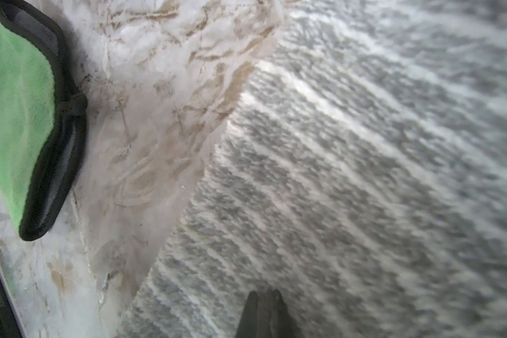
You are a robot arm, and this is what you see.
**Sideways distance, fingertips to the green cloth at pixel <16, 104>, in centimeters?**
23.3 cm left

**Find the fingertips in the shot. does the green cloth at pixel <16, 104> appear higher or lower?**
higher

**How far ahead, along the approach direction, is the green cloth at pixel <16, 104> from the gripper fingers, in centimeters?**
15.9 cm

